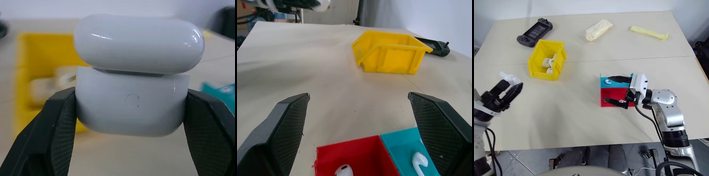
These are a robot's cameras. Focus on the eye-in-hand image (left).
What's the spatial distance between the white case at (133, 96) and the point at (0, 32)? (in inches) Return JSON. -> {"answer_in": 18.8}
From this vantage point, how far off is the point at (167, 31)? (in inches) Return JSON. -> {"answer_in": 3.0}
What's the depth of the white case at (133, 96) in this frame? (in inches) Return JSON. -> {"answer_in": 3.3}
